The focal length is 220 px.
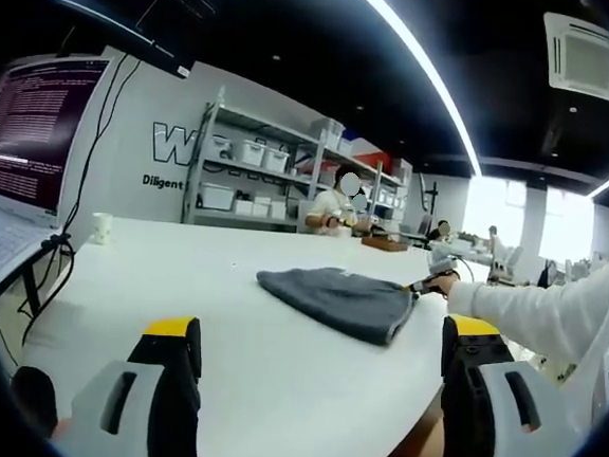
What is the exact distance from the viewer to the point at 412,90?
246.5 cm

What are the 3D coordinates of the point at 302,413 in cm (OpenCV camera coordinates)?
(-0.5, 19.9, 18.1)

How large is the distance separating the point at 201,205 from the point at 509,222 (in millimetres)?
6729

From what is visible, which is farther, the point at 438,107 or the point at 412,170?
the point at 412,170

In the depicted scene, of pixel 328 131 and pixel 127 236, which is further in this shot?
pixel 328 131

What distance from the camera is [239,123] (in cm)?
247.4

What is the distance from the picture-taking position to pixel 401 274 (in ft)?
2.844

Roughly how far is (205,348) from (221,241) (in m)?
0.671

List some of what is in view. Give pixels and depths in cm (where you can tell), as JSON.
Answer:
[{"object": "paper cup", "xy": [100, 225]}, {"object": "white table", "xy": [186, 276], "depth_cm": 46.9}, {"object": "laptop", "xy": [28, 127]}, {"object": "white sleeve", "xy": [548, 311]}, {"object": "person", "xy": [335, 206], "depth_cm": 192.6}, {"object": "folded dark grey towel", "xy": [335, 298], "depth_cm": 48.7}]

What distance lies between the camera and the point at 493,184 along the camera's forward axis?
445.1 cm

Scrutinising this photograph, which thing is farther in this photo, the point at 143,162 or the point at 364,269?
the point at 143,162

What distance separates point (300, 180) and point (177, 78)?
7.064 feet

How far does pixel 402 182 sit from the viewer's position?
480.0 cm

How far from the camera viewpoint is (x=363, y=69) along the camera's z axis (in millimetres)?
2268

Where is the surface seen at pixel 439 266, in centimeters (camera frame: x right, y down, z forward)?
(34.4, 9.9, 49.5)

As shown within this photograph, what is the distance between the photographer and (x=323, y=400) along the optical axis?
20.4 centimetres

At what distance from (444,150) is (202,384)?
565.3 cm

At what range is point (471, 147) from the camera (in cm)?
312.9
